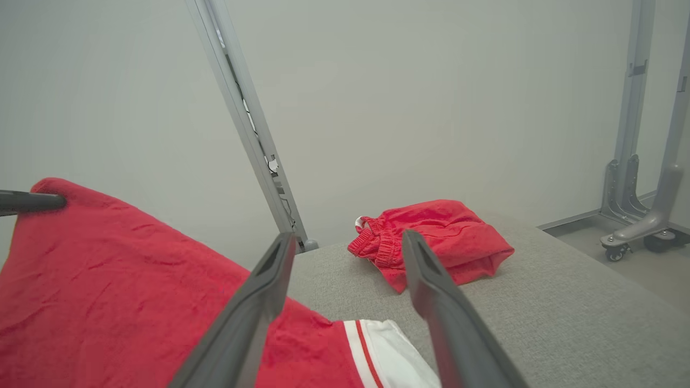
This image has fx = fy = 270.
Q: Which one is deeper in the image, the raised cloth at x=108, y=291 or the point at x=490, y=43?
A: the point at x=490, y=43
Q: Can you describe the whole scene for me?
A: Two dark gripper fingers reach over a grey, fabric-like surface where a red garment with a gathered waistband lies bunched up. On the left, a red cloth with a white and red striped edge is held up at one corner by a dark tool. Behind them are plain pale panels with metal frames, and wheeled supports stand on the floor at the right.
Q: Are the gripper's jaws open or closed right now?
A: They are open.
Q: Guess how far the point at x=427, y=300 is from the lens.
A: 7.9 cm
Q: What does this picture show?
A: A robot gripper's view of a grey surface with a bundled red garment on it and another red cloth with white trim being lifted at the left.
